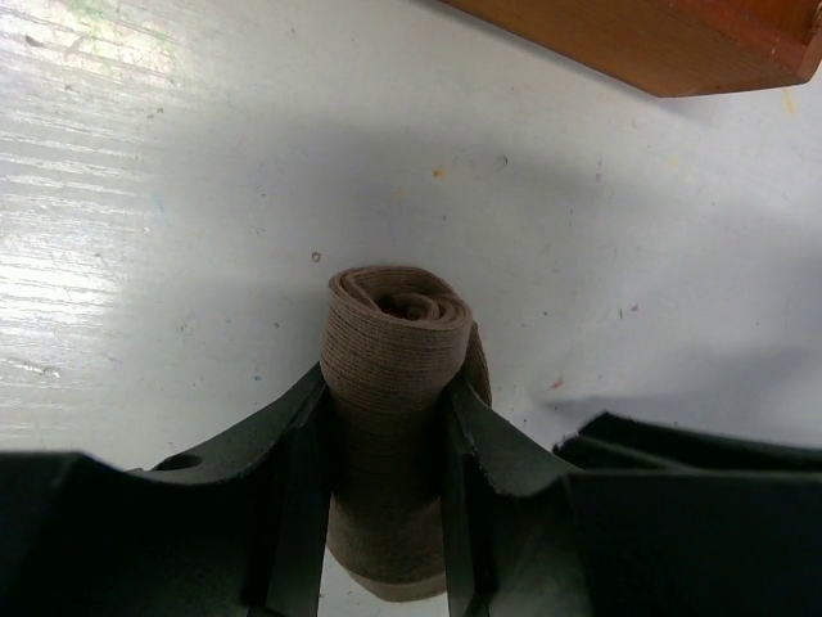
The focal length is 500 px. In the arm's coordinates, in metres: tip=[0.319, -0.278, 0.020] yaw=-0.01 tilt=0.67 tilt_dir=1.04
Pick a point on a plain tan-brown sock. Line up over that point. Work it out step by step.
Plain tan-brown sock: pixel (392, 373)
Going straight down, the gripper lands at: (389, 371)
Gap right in the image ≈ -0.009 m
Gap up in the image ≈ 0.014 m
Image right, in the arm's axes = (cos(yaw), sin(yaw)) = (cos(-0.01), sin(-0.01)) = (1.000, -0.010)
Image up, in the arm's axes = (-sin(yaw), cos(yaw)) = (0.010, 1.000)
Move = gap right · image right + gap up · image up = -0.009 · (1.000, -0.010) + 0.014 · (0.010, 1.000) = (-0.009, 0.014) m
Goal = tip + move = (0.319, -0.278) + (-0.009, 0.014) = (0.310, -0.264) m
Distance to move = √((-0.009)² + 0.014²) = 0.017 m
Lined up already (within 0.02 m)? 0.017 < 0.02, so yes
